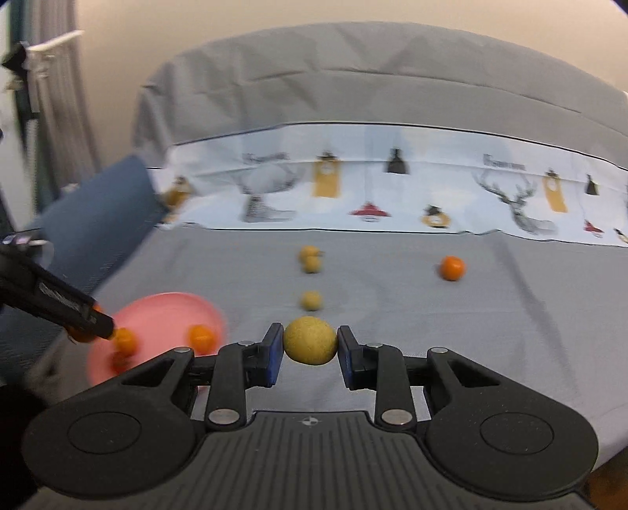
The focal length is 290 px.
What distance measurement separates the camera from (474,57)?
20.13 inches

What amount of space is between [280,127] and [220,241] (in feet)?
0.97

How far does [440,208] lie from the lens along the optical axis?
585 millimetres

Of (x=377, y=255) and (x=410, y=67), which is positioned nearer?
(x=377, y=255)

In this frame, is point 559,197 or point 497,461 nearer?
point 497,461

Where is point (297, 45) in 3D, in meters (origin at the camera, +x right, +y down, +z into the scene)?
(-0.033, -0.510, 0.550)

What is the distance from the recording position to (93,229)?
0.43m

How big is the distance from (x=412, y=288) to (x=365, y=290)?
72mm

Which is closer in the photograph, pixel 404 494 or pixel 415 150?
pixel 404 494

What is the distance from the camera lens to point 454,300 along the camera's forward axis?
388 millimetres

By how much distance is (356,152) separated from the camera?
650mm

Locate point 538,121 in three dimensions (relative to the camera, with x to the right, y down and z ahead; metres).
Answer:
(0.605, -0.380, 0.539)

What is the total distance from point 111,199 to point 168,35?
0.60 meters

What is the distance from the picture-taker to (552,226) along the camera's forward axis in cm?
51.4

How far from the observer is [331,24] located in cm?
53.0

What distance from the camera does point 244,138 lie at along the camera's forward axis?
0.65 metres

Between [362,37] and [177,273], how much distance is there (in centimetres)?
65.9

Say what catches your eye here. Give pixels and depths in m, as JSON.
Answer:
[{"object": "yellow-green round fruit", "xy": [310, 340], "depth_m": 0.129}, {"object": "plate", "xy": [165, 310], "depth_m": 0.395}]
